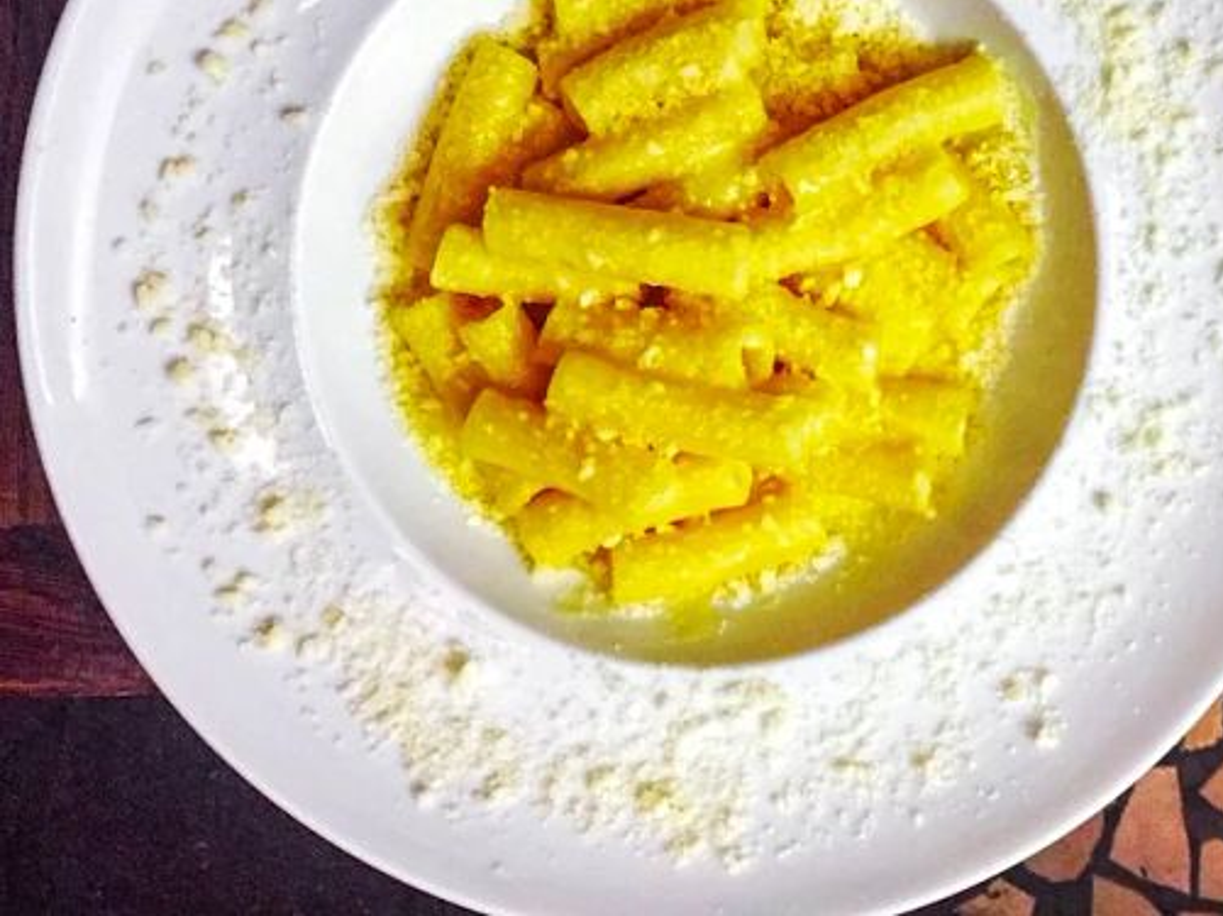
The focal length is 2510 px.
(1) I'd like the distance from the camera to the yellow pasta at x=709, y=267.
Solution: 0.481 meters
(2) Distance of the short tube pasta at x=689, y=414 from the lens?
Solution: 0.478 meters
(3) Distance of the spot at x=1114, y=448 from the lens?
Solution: 0.490 meters
